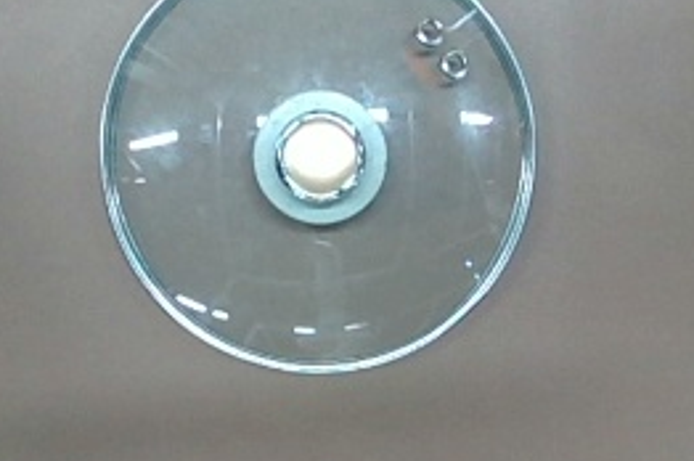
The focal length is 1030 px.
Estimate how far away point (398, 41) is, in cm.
55.9
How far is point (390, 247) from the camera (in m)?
0.58
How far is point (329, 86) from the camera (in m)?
0.56
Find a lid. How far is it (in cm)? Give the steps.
Pixel: (316, 115)
Edge pixels: (101, 152), (533, 152)
Size in pixels = 533 - 101 = 432 px
True size ~ 23.8 cm
Depth = focal length * true size / size in pixels = 1030 * 23.8 / 432 = 56.7 cm
